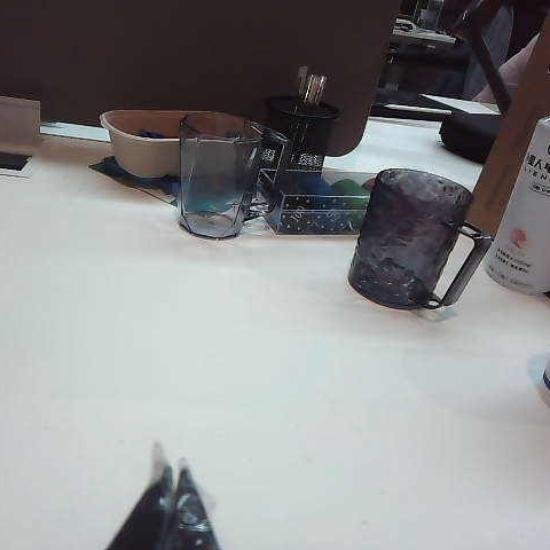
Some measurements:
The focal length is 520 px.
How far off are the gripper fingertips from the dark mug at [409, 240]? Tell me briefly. It's 13.7 inches.
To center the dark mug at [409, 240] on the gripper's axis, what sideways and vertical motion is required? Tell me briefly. Go 5.8 inches to the right and 4.2 inches down.
